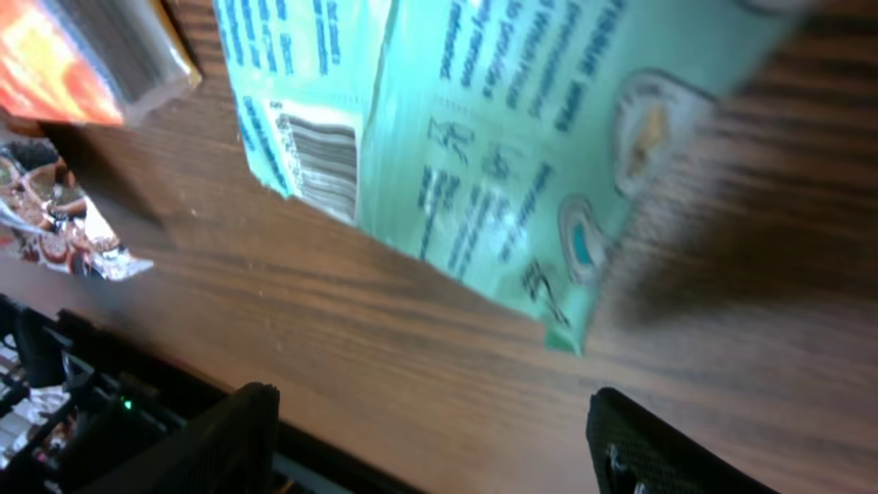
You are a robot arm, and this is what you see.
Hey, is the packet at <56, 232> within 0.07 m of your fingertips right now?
No
